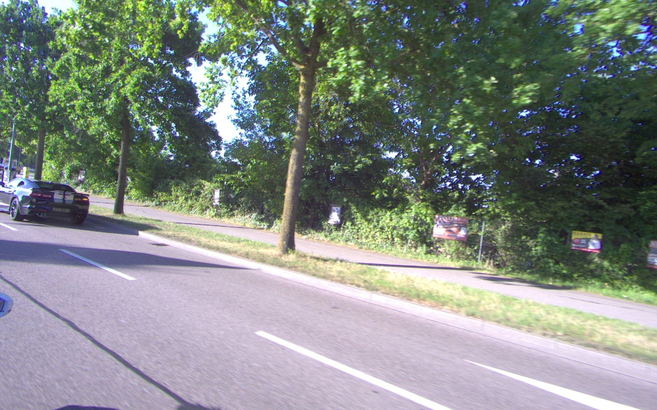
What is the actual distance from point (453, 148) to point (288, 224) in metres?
4.74

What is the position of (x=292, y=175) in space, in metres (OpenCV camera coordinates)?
(-1.06, -1.07, 9.59)

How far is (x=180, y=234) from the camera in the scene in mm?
11974

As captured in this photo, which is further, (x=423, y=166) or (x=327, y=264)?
(x=423, y=166)

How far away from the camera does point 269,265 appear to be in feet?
26.7

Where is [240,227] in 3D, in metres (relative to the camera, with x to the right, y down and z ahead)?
(-4.39, 0.63, 16.44)

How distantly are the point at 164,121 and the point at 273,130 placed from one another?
4.41 m

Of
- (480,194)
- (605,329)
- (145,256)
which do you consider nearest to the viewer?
(605,329)

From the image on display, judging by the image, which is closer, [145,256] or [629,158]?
[145,256]

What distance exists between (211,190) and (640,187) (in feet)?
63.9

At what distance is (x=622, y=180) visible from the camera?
12.7 m

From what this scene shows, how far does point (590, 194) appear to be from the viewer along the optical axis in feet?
38.3

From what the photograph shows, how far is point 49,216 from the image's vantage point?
10117 millimetres

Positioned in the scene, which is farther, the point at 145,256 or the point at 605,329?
the point at 145,256

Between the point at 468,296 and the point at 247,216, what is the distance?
509 inches

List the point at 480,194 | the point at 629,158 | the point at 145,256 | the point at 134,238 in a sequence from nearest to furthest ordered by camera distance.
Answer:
the point at 145,256
the point at 134,238
the point at 629,158
the point at 480,194

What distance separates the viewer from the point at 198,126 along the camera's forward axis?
1413cm

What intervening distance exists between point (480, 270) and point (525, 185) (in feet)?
13.5

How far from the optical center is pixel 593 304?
8.17 meters

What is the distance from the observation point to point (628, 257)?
10.7 metres

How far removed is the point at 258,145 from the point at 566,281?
13271 millimetres

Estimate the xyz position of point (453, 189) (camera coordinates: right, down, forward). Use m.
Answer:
(6.30, -1.21, 17.14)

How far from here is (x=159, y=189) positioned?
22.4 metres
